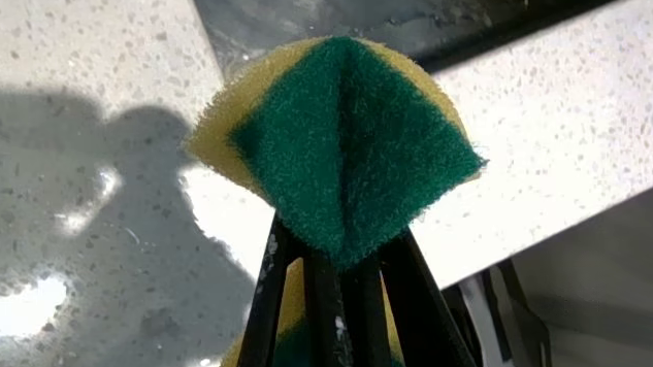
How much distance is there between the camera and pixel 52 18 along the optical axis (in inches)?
11.60

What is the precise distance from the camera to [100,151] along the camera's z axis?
29.8 centimetres

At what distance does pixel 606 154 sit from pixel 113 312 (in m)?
0.266

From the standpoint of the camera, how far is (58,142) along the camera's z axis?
11.49 inches

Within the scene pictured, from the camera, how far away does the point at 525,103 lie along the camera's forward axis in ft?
1.174

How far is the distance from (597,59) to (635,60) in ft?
0.082

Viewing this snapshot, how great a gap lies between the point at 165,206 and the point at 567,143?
210mm

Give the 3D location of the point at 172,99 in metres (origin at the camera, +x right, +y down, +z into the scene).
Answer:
(-0.073, -0.039, 0.311)

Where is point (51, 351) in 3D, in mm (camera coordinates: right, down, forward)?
(-121, 73, 280)

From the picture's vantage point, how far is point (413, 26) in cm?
58.5

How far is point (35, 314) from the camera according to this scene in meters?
0.280

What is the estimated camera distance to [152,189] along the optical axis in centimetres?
30.4

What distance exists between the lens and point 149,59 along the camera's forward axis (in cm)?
30.9
